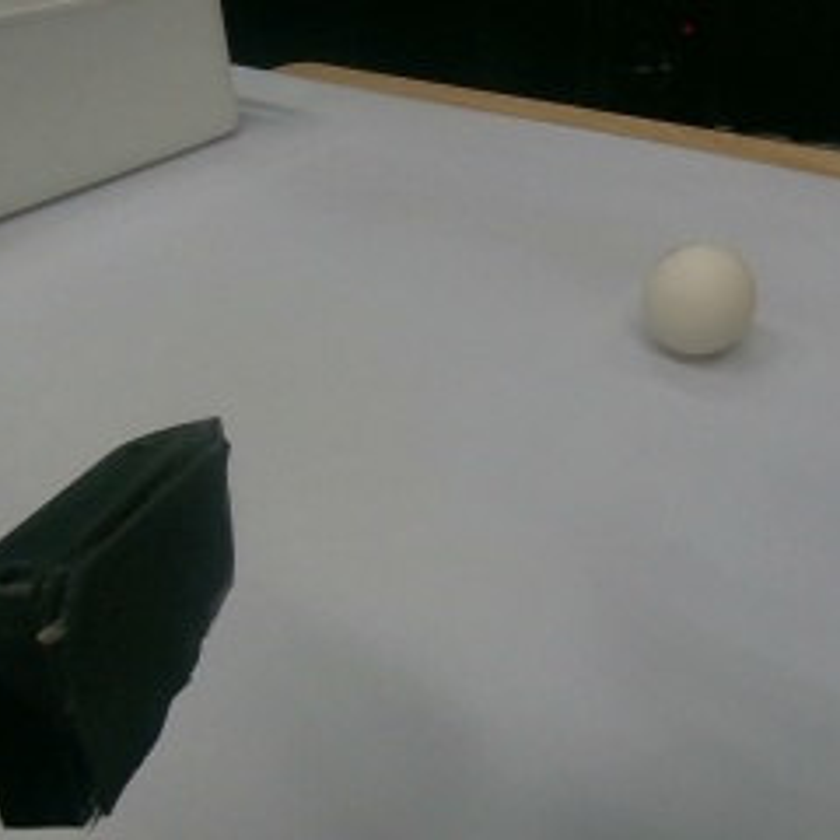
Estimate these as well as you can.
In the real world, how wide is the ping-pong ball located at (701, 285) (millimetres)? 37
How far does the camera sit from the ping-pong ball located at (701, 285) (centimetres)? 26.4
